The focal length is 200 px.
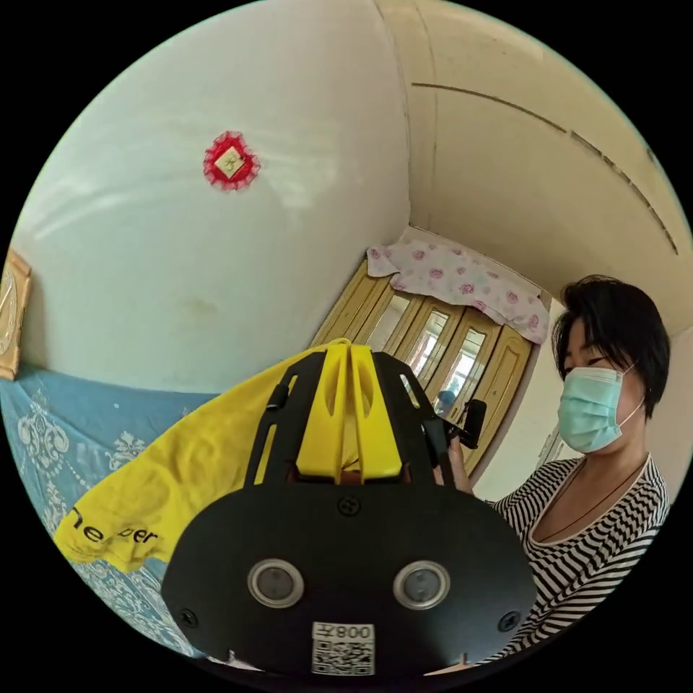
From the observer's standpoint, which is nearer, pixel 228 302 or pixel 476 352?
pixel 228 302

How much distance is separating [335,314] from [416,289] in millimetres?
997

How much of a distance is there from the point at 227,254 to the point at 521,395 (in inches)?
119.01

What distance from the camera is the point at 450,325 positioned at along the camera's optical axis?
2.13 meters

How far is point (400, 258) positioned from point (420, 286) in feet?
1.62

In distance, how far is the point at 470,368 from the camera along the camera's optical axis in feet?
6.60

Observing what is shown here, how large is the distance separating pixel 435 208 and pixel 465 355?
1830 millimetres

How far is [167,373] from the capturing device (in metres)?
1.00

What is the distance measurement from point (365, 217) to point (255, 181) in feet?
4.21

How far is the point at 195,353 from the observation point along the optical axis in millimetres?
1147

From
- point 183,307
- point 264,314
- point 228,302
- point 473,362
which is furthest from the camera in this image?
point 473,362

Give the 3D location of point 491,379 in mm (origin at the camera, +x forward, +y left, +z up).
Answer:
(1921, -1596, -295)

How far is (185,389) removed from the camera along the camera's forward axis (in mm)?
1189

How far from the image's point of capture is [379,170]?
148.4 cm

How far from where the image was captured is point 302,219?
1.29 m

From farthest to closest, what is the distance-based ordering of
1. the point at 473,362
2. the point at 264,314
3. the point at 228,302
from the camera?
the point at 473,362
the point at 264,314
the point at 228,302

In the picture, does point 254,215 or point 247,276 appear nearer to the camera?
point 254,215

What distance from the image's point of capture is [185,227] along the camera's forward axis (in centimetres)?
70.0

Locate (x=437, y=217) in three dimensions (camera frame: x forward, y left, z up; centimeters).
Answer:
(214.5, -114.6, 174.1)

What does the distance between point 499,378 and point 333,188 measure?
2.48 metres

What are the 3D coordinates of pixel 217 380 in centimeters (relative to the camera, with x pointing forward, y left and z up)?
(144.4, 106.1, -22.7)

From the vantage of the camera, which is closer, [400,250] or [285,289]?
[285,289]

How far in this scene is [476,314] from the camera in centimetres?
205.4
